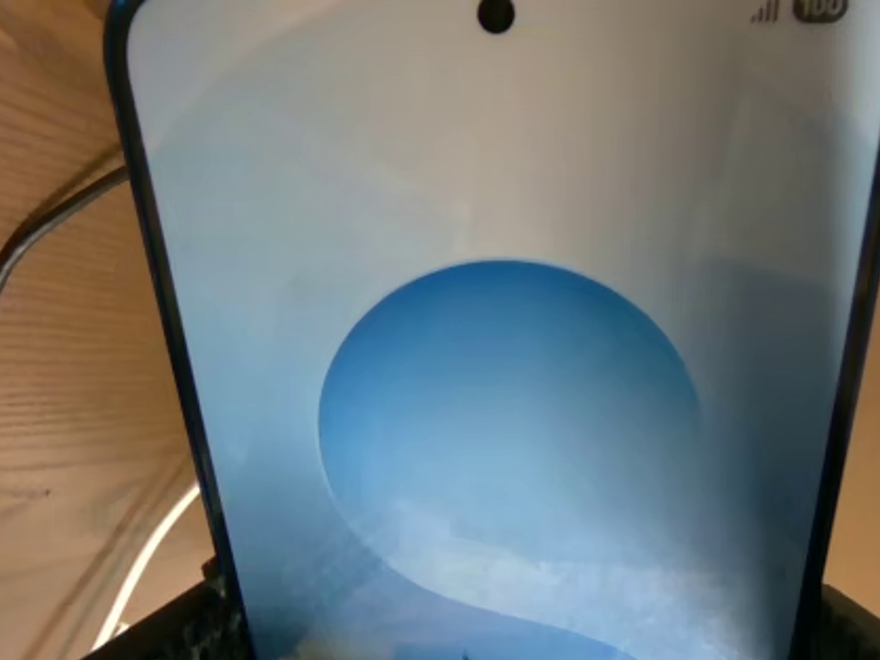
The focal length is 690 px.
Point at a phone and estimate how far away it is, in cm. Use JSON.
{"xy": [513, 213], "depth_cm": 6.7}
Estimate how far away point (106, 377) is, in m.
0.302
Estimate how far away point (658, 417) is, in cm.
7.4
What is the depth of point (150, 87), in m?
0.066
